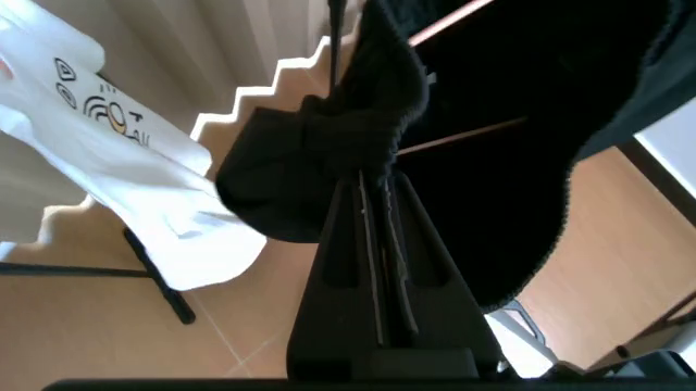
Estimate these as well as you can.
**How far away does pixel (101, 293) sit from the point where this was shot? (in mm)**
Around 1195mm

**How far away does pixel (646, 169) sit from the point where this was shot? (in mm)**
Around 1353mm

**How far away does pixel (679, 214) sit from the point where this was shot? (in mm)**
Around 1332mm

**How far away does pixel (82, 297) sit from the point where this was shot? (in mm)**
Around 1190mm

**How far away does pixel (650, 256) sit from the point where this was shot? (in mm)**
Around 1293mm

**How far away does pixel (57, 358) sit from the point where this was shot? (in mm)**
Around 1133mm

